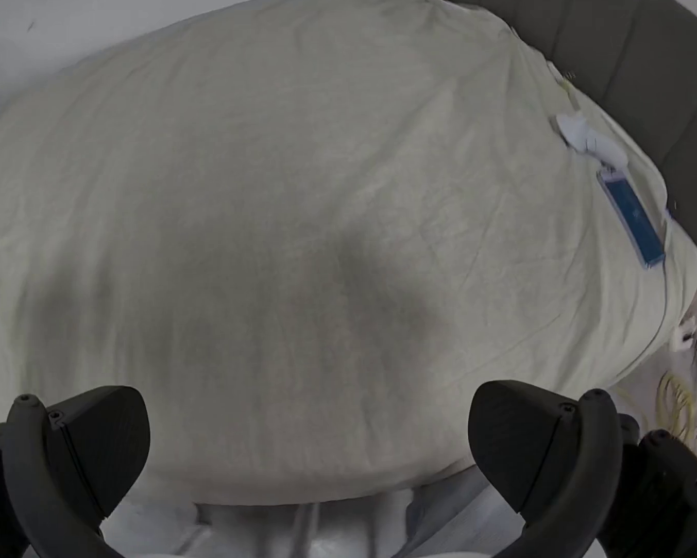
pixel (139, 29) rearward offset from pixel (227, 242) = 344 mm
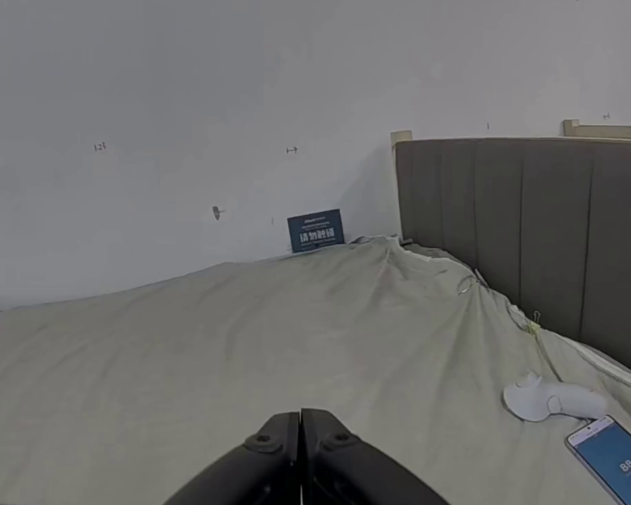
pixel (51, 294) rearward offset from pixel (531, 461) = 822 mm
